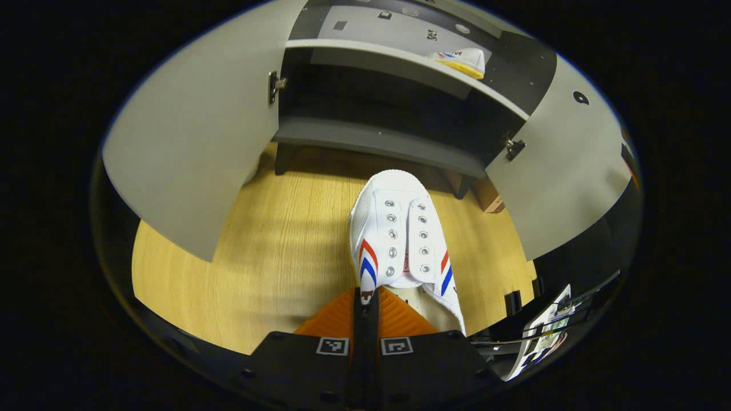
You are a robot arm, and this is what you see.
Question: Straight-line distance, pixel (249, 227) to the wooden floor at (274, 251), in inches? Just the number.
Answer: 1.8

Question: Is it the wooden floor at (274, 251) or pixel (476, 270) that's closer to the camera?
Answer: wooden floor at (274, 251)

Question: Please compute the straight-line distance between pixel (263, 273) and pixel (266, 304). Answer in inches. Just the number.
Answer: 1.5

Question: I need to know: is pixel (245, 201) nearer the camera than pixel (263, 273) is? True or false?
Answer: false

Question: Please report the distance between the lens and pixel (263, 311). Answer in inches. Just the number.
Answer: 5.3

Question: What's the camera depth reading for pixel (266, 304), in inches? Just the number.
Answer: 5.6

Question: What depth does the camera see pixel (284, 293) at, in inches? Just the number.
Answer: 6.1

